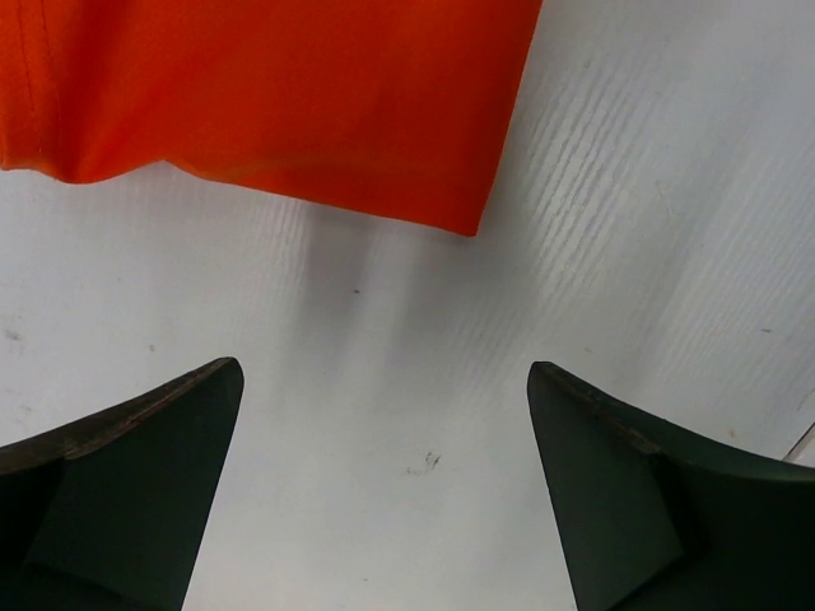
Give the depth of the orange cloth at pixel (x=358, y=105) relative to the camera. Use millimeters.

approx. 161 mm

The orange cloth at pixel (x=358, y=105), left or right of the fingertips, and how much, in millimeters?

left: 9 mm

